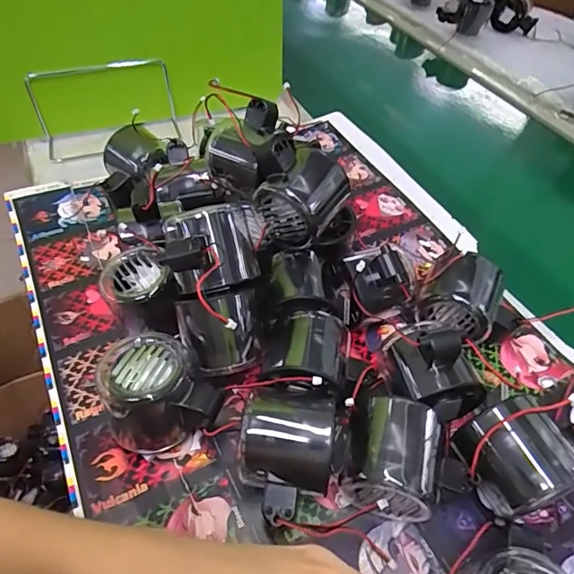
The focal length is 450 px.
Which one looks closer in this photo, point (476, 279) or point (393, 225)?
point (476, 279)

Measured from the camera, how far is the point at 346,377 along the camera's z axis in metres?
0.305

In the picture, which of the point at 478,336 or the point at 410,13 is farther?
the point at 410,13

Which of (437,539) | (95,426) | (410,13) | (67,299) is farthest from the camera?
(410,13)

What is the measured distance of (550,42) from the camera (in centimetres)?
78.4

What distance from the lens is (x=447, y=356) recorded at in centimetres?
28.1

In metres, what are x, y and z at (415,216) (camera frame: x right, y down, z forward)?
(0.129, -0.071, 0.456)

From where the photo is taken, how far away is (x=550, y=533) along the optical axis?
0.276 meters

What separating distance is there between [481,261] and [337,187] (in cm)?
13.0

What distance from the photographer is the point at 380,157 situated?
0.507 m

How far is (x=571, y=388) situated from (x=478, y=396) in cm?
9.2

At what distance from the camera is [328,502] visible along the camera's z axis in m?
0.281

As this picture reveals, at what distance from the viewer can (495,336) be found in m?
0.353

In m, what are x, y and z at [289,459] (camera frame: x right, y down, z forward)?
(0.001, 0.099, 0.260)

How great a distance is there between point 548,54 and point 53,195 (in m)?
0.833

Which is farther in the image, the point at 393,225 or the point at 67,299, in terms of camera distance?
the point at 393,225

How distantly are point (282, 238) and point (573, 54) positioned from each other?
760mm

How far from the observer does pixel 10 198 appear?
449 mm

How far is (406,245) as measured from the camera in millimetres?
430

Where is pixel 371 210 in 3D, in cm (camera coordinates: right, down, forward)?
(8.6, -7.7, 45.9)

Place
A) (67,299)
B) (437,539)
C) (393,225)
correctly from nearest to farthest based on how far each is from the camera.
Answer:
(437,539) < (67,299) < (393,225)

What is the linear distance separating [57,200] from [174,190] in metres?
0.137

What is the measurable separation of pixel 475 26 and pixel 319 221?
0.646 meters
